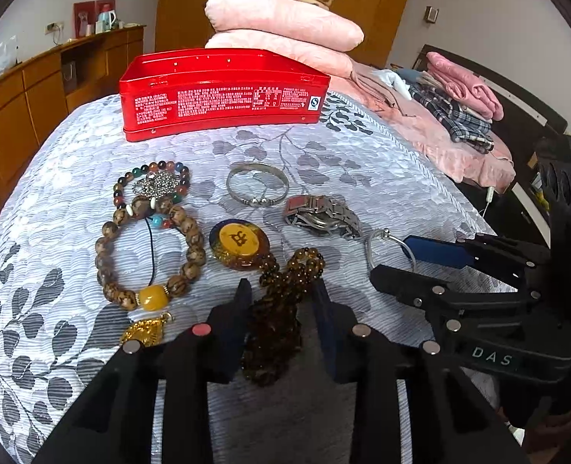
point [334, 330] depth ... 80 millimetres
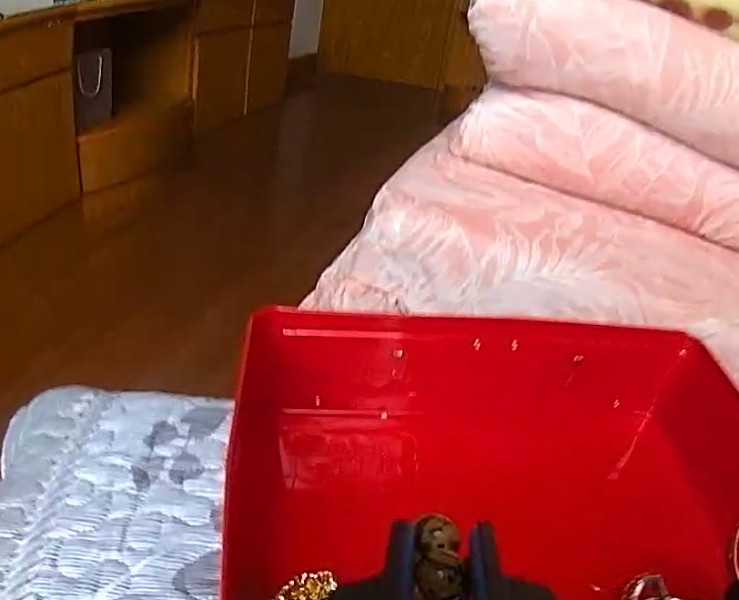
point [521, 335] depth ... 279 millimetres
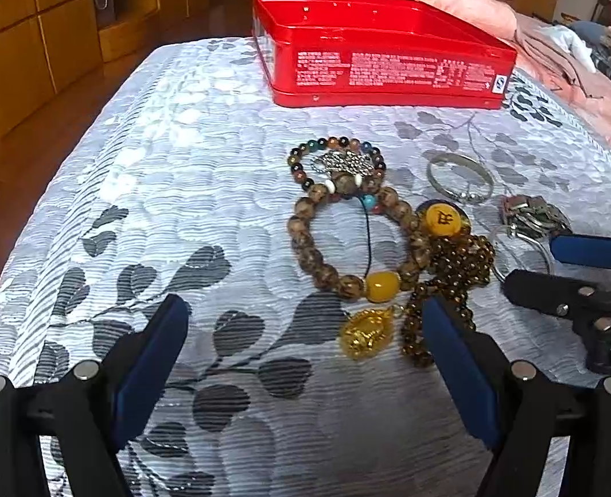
point [14, 334] depth ... 120 millimetres
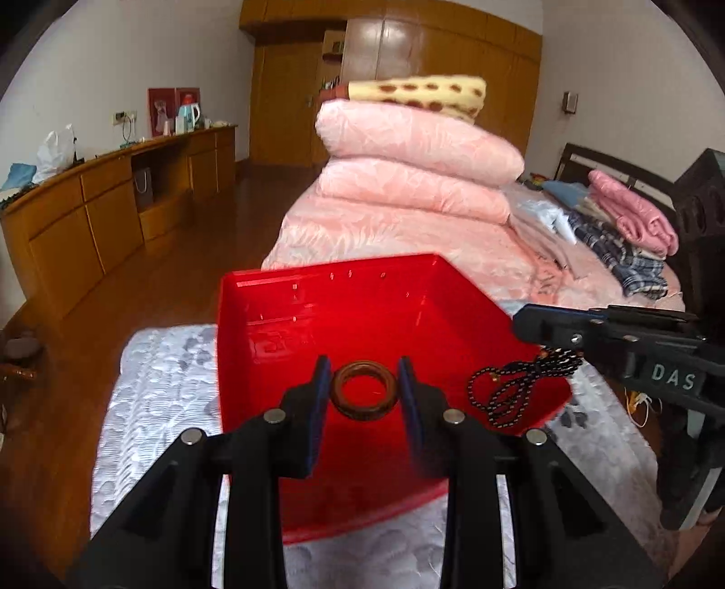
point [215, 114] depth ... 2224 millimetres
